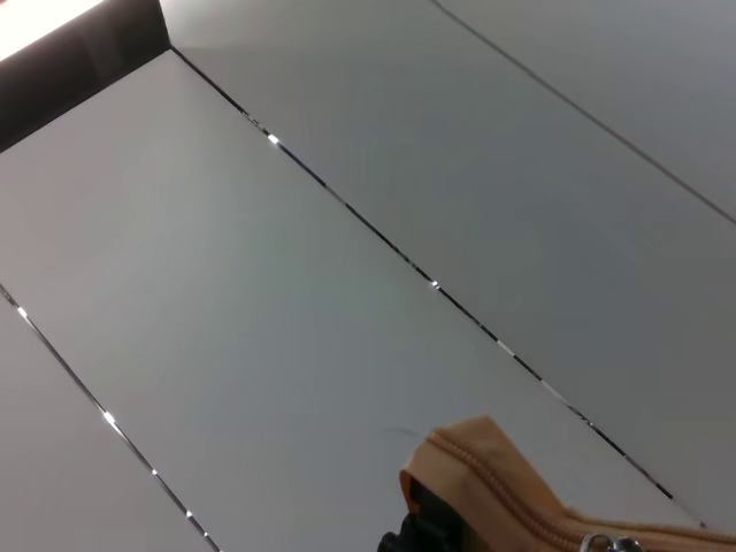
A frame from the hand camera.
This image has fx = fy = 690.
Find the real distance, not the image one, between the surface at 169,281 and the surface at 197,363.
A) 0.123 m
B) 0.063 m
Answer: A
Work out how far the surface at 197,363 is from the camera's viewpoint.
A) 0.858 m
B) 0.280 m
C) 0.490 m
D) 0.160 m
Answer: A
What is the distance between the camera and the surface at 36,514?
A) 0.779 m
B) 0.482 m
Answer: A
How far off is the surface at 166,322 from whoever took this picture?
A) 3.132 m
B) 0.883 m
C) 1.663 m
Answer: B
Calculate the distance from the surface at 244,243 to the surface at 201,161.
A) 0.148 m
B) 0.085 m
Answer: A
